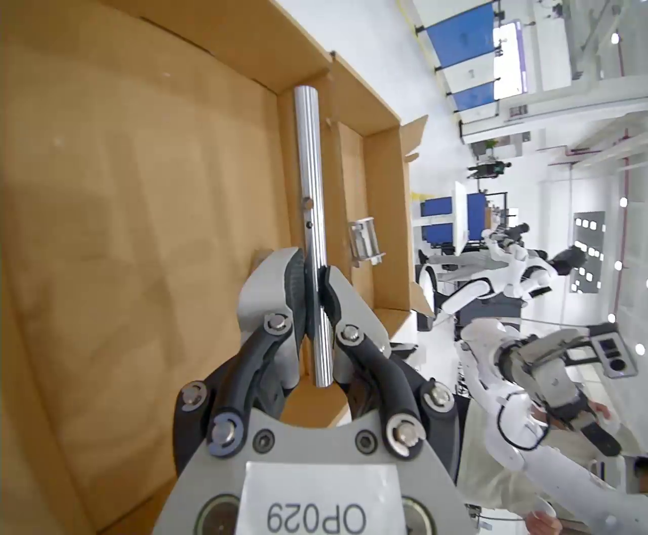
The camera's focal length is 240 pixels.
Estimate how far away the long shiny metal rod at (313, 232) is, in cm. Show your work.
Real size ≈ 15.9 cm
Edge pixels: (305, 85), (323, 387)
Apparent size = sqrt((323 - 305)^2 + (387 - 85)^2) = 303 px
Distance = focal length * real size / apparent size = 240 * 15.9 / 303 = 12.6 cm
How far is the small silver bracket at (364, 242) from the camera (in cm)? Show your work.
Real size ≈ 5.8 cm
Edge pixels: (357, 220), (370, 261)
Apparent size = sqrt((370 - 357)^2 + (261 - 220)^2) = 43 px
Distance = focal length * real size / apparent size = 240 * 5.8 / 43 = 32.4 cm
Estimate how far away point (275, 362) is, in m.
0.08
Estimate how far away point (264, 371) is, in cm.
7.8
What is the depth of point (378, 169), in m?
0.41
